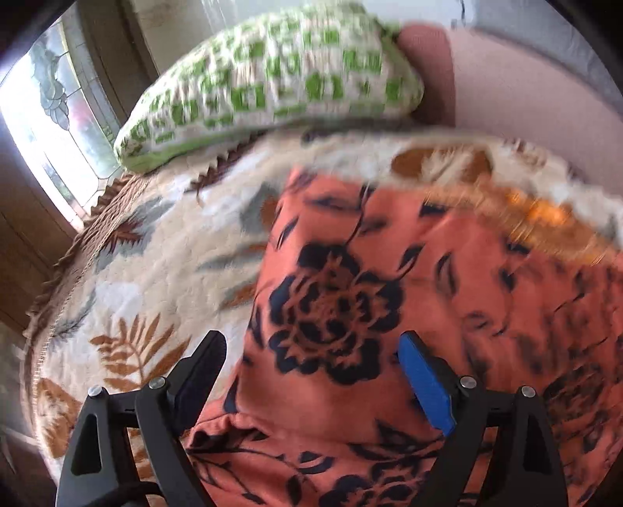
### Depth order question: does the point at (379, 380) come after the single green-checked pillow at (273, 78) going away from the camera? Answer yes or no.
no

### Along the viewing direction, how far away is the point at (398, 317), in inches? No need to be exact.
The point at (398, 317) appears at a camera distance of 4 inches.

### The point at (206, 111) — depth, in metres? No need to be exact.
Looking through the camera, the point at (206, 111) is about 0.25 metres away.

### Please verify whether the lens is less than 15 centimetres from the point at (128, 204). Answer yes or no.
no

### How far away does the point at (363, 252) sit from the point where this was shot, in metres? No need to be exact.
The estimated depth of the point at (363, 252) from the camera is 0.13 metres.

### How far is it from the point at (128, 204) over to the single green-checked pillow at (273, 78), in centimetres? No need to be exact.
The distance separating the point at (128, 204) and the single green-checked pillow at (273, 78) is roughly 29 centimetres.

